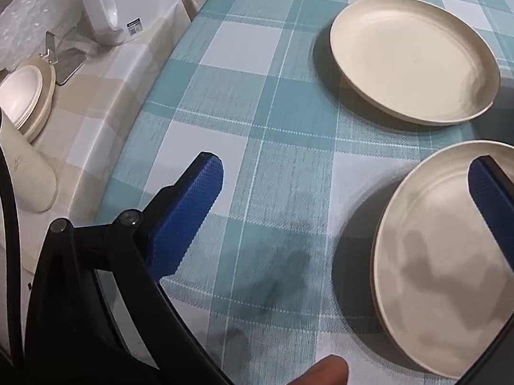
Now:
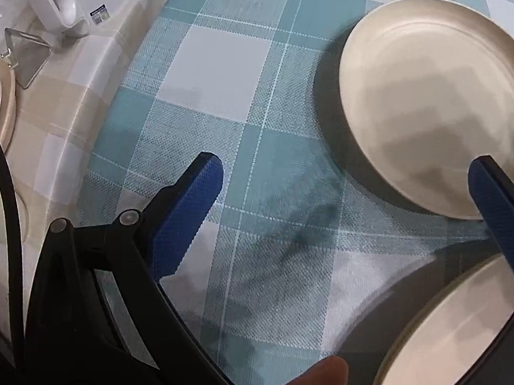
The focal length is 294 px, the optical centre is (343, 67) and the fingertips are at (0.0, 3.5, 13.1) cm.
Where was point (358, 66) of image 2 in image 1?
[343, 39]
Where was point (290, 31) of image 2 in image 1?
[294, 23]
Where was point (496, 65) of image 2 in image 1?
[449, 40]
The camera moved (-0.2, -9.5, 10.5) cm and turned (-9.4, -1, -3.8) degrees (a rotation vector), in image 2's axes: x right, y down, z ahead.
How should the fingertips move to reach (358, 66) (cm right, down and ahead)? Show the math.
In image 1: (343, 39)
Lens distortion: small
Corrected for the turn = (343, 39) rotated by (9.4, 1, 3.8) degrees = (352, -11)
Shift in y = -11 - 66 = -77 px
Pixels from centre = -11 - 67 = -78 px
Depth = (focal length × move down - pixels from centre × move ahead) / shift = (294 × (-9.5) - (-78) × 10.5) / (-77) = (-2793 - (-819)) / (-77) = -1974 / (-77) = 25.6 cm
Right of the camera = (x - centre x) × depth / focal length = (358 - 343) × 25.6 / 294 = 1.3 cm
Down from the camera = (y - centre y) × depth / focal length = (66 - 67) × 25.6 / 294 = -0.1 cm
Offset = (right, down, depth) - fingertips = (1.3, -0.1, 25.6) - (0.0, 3.5, 13.1) = (1.3, -3.6, 12.5) cm
Is that point where the fingertips would close? no
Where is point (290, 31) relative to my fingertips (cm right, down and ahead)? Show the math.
In image 1: (294, 23)
Lens distortion: small
Corrected for the turn = (294, 23) rotated by (9.4, 1, 3.8) degrees = (302, -31)
Shift in y = -31 - 31 = -62 px
Pixels from centre = -31 - 67 = -98 px
Depth = (focal length × move down - pixels from centre × move ahead) / shift = (294 × (-9.5) - (-98) × 10.5) / (-62) = (-2793 - (-1029)) / (-62) = -1764 / (-62) = 28.5 cm
Right of the camera = (x - centre x) × depth / focal length = (290 - 343) × 28.5 / 294 = -5.1 cm
Down from the camera = (y - centre y) × depth / focal length = (31 - 67) × 28.5 / 294 = -3.5 cm
Offset = (right, down, depth) - fingertips = (-5.1, -3.5, 28.5) - (0.0, 3.5, 13.1) = (-5.1, -7.0, 15.4) cm
Is that point where the fingertips would close? no
